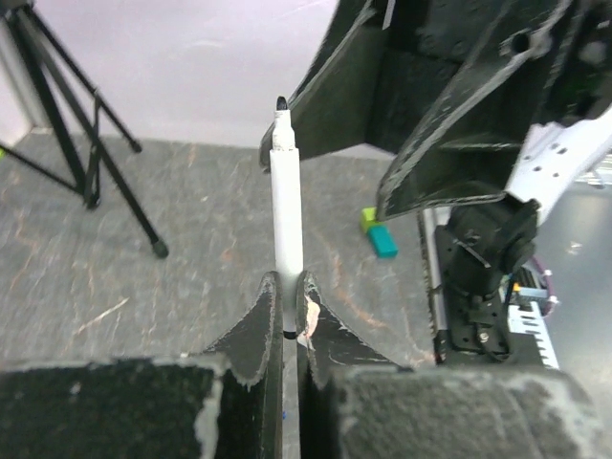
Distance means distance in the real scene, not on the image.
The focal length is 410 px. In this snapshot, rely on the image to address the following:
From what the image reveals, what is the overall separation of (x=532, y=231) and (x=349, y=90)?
320 mm

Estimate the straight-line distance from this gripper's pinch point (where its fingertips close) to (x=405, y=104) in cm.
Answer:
11.3

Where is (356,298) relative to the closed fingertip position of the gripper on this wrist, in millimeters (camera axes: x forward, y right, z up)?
(365, 67, -67)

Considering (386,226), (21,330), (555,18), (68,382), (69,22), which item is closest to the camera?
(68,382)

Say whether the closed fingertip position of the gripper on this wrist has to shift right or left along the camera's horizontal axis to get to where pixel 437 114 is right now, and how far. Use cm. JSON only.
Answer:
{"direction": "right", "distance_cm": 5.1}

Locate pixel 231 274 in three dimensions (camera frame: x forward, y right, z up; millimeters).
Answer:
(532, -96, -59)

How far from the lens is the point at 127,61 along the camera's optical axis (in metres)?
0.692

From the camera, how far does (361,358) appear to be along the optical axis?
2.86 inches

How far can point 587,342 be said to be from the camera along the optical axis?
48.1cm

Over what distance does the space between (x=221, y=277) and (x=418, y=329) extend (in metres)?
0.250

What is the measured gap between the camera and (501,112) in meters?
0.171

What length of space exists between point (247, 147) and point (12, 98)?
439mm

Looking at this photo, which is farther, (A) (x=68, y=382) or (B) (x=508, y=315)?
(B) (x=508, y=315)

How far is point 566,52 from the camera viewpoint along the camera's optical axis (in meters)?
0.158

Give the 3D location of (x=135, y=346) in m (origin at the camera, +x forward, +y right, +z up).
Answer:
(0.454, -0.190, -0.130)

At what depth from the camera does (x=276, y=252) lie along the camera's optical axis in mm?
137

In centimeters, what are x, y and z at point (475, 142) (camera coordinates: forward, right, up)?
(16.2, 6.6, 3.4)

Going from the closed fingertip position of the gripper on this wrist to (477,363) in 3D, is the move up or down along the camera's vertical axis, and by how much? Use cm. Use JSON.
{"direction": "down", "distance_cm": 12.9}

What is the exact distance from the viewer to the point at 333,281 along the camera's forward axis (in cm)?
53.1

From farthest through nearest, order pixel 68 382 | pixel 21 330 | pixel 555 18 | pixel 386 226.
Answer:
pixel 386 226 → pixel 21 330 → pixel 555 18 → pixel 68 382

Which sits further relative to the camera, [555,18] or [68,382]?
[555,18]

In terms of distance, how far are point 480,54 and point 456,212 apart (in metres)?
0.323

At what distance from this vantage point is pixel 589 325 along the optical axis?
0.498m

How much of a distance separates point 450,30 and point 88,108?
2.494ft

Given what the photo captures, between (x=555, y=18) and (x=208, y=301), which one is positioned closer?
(x=555, y=18)

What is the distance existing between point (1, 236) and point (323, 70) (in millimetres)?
579

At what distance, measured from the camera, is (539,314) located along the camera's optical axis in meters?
0.509
